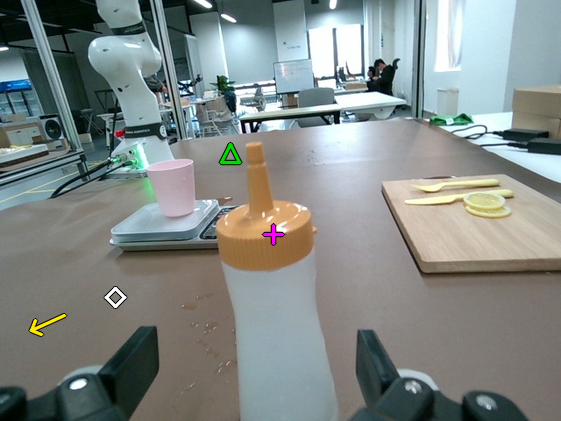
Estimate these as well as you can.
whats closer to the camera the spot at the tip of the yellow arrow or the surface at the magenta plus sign surface at the magenta plus sign
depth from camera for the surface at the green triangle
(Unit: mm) 1261
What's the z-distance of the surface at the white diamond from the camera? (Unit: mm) 425
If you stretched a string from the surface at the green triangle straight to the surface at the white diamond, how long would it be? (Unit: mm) 897
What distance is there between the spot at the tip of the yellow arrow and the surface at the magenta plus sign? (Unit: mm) 370
